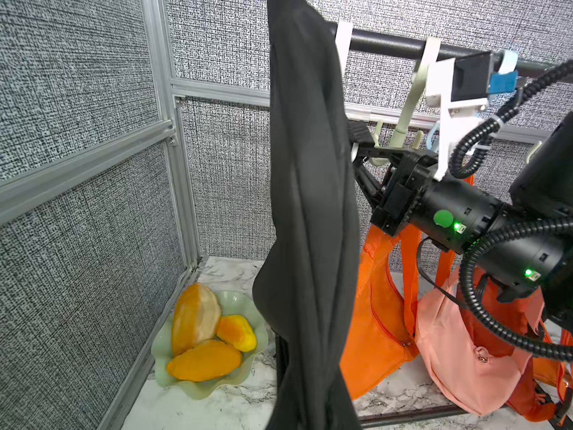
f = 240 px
Depth-wise, of point 433,231 and point 148,228, the nearer is point 433,231.
Going straight from point 507,228 to point 433,231 covers 5.1 centimeters.
Measured from the camera, point 507,228 is 16.9 centimeters away.
Comparing how far point 556,319 and point 116,294 are from the camera, the nearer is point 556,319.
The estimated depth of point 32,407 from the camera is 37.3 centimeters.
Point 148,228 lies at a distance from point 30,253 of about 24.3 centimeters.
Looking through the camera, point 30,253 is about 35.7 centimeters away.
